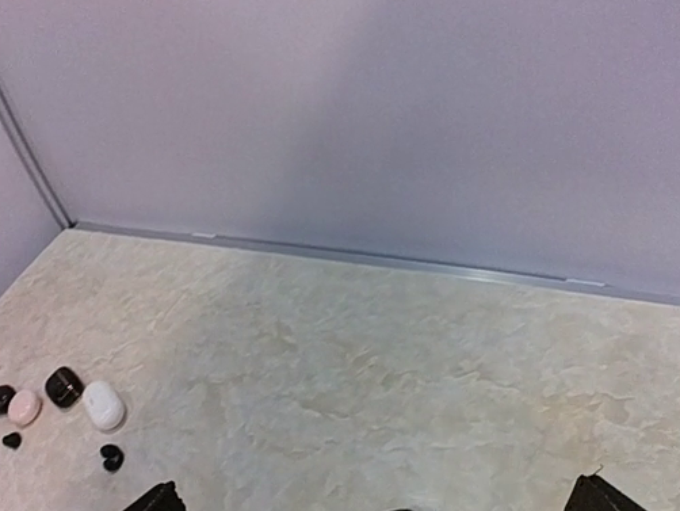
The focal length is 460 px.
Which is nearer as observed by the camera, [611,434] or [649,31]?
[649,31]

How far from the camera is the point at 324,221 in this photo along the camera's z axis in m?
0.553

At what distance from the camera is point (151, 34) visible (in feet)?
1.523

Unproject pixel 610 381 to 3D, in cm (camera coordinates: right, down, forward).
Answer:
(23.4, 10.8, 34.3)

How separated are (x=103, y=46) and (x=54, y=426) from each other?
46.4 centimetres

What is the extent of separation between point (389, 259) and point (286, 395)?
0.657 feet

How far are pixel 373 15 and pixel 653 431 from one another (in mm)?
421

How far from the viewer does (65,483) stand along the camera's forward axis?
0.377 m

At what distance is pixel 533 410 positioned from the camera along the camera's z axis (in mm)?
345

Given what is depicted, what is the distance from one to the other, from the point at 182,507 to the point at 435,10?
373 mm

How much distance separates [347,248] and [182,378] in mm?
249

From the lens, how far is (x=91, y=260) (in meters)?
0.683

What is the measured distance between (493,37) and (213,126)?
0.333 meters

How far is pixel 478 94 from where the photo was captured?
370mm

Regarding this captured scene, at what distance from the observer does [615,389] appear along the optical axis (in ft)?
1.102

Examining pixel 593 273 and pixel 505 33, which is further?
pixel 593 273

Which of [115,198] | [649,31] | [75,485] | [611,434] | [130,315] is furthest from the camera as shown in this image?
[115,198]

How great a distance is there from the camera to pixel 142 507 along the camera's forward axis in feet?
0.258

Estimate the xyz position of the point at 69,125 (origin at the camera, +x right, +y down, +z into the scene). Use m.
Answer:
(-0.435, -0.211, 0.639)

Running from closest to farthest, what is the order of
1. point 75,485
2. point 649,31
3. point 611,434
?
point 649,31, point 611,434, point 75,485

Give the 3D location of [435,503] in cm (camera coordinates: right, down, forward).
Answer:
(6.9, 18.5, 30.6)

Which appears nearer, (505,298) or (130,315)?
(505,298)

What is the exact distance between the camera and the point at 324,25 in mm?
384
